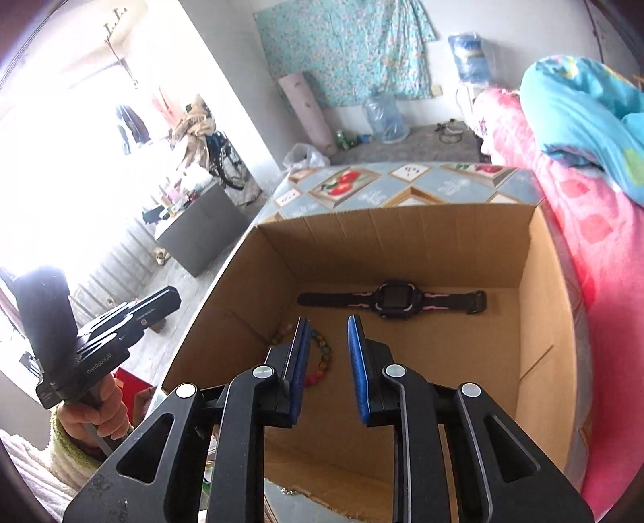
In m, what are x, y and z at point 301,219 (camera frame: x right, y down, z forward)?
(-0.029, -0.048, 0.259)

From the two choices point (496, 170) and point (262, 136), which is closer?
point (496, 170)

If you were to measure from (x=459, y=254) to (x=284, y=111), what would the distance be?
211.0 cm

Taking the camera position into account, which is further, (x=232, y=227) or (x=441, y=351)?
(x=232, y=227)

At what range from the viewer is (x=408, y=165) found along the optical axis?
0.45 meters

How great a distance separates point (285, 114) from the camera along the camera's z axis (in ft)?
5.96

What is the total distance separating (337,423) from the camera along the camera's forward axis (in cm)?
20.6

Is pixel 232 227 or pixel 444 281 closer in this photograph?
pixel 444 281

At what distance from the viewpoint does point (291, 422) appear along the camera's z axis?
2.54 inches

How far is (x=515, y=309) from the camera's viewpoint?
0.646ft

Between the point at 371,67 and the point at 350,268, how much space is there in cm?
193.2

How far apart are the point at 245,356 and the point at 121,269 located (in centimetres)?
253.0

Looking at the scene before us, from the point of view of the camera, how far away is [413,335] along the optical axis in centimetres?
23.3

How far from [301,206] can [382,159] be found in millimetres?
1291

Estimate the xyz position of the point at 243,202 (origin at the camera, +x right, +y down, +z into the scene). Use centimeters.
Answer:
(-70.8, -52.5, 194.6)

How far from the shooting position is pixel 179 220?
132.3 cm

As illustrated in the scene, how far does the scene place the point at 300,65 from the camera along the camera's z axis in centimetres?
153.3

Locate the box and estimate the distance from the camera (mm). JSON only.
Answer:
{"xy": [539, 305], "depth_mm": 143}
